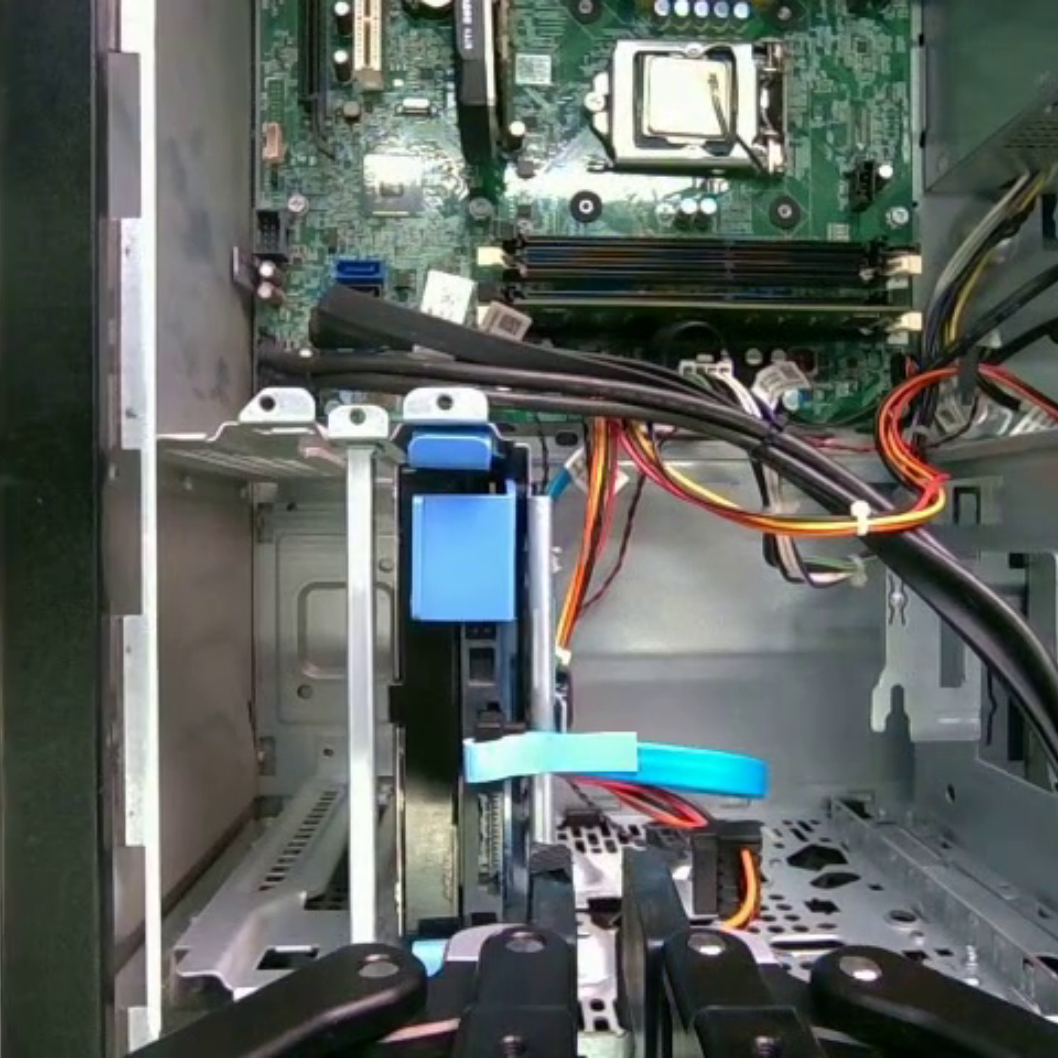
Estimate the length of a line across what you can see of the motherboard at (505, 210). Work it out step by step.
Actual span ≈ 24.2 cm
Opposite edges: (256, 210), (911, 210)
Apparent span = 911 - 256 = 655 px
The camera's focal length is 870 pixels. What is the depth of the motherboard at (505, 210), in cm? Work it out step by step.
Depth = focal length × actual span / apparent span = 870 × 24.2 / 655 = 32.1 cm
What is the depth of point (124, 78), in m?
0.166
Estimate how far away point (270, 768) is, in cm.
33.2
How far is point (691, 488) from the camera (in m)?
0.257
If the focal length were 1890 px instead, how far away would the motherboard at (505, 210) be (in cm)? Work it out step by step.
Depth = focal length × actual span / apparent span = 1890 × 24.2 / 655 = 69.8 cm
